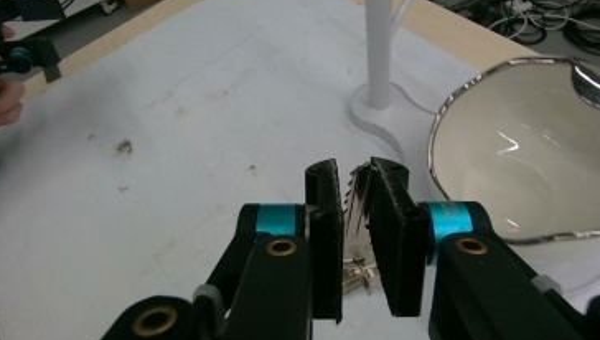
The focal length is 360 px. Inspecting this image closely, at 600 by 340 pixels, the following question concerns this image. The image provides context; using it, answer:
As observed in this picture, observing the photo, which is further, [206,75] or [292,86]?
[206,75]

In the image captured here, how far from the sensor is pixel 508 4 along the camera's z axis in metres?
1.304

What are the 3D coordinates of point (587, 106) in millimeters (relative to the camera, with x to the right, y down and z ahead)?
(181, -40, 216)

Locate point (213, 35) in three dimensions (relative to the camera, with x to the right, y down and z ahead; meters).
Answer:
(-0.115, -0.180, 0.487)

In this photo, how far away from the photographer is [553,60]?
0.725ft

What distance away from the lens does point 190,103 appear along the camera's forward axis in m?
0.425

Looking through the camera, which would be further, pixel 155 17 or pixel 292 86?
pixel 155 17

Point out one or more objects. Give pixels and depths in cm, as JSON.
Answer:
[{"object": "bowl", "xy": [544, 152], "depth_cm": 26.4}]

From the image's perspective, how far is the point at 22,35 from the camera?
66.80 inches

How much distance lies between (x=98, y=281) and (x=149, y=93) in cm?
23.0

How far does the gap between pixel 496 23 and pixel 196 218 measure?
1.357 metres

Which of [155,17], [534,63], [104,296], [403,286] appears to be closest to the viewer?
[403,286]

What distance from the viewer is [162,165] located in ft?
1.252

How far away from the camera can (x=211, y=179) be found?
0.360m

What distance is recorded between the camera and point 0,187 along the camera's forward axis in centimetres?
40.8

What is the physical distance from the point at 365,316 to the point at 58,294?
0.271 metres

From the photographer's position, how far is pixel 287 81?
0.414 meters

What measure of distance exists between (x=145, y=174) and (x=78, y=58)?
0.942 ft
